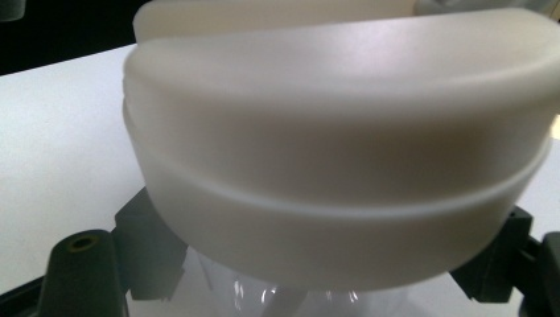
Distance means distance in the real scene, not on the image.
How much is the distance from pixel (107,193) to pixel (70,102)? About 14.9cm
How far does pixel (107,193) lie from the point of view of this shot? About 17.6cm
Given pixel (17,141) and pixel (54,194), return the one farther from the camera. Pixel (17,141)
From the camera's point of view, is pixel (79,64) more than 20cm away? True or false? True
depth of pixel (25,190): About 17.7cm
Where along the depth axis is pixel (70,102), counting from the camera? About 26.9cm
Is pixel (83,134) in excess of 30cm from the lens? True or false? False
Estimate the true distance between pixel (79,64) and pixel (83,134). About 18.0cm
